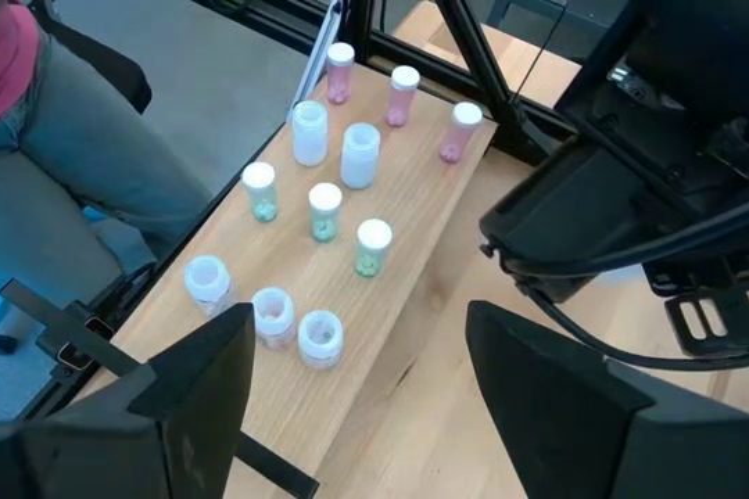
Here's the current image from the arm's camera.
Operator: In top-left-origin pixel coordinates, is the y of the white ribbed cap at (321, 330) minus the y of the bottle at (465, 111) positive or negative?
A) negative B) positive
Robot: B
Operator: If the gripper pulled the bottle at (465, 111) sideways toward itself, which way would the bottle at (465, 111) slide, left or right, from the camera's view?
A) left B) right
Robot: A
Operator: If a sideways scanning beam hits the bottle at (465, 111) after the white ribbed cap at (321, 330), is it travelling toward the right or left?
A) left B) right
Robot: B
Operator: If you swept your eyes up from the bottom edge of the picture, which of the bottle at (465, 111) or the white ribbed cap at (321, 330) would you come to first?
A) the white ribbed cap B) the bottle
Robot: A
